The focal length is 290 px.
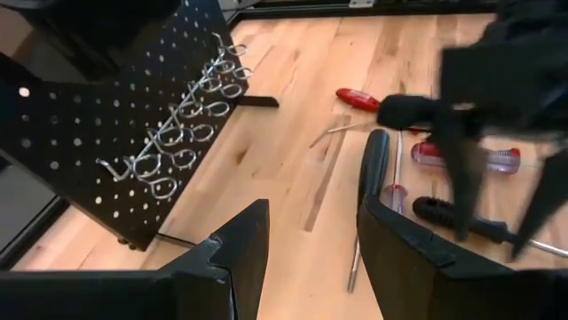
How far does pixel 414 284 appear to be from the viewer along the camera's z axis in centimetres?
6.6

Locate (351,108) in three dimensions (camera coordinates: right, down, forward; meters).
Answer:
(0.100, -0.084, 0.440)

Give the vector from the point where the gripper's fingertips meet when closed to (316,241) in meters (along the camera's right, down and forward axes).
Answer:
(0.022, 0.066, 0.201)

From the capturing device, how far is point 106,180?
0.261 m

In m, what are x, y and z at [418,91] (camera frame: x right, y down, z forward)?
(0.201, -0.109, 0.436)

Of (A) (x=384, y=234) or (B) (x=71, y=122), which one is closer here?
(A) (x=384, y=234)

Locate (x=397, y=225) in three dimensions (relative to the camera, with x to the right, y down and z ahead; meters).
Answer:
(0.031, 0.018, 0.081)

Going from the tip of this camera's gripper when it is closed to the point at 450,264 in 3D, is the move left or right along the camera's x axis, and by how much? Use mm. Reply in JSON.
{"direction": "right", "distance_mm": 24}

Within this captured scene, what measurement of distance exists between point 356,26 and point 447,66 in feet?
1.683

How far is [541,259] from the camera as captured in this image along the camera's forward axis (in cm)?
25.9

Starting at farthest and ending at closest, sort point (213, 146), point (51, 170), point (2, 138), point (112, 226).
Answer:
point (213, 146) > point (112, 226) > point (51, 170) > point (2, 138)

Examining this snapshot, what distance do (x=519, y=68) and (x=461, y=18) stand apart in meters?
0.533

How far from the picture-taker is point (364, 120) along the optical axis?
0.418 meters

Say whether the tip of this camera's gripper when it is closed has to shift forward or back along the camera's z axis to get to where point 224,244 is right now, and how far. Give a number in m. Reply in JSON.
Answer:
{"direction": "back", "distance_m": 0.041}

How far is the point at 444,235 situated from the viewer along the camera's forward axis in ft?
0.945

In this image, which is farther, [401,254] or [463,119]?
[463,119]

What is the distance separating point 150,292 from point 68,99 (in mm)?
253

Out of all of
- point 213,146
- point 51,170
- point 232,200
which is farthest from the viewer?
point 213,146

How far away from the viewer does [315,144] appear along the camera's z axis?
40.4 centimetres

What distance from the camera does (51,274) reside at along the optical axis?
0.035 m

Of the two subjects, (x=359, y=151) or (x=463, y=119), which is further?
(x=359, y=151)

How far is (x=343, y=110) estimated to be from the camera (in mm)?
439

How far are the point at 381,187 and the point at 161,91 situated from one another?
0.266 meters

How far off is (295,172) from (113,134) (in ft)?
0.694

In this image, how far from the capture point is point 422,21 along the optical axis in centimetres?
56.4

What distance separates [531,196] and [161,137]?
320 millimetres

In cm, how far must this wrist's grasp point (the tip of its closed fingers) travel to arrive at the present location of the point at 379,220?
3.1
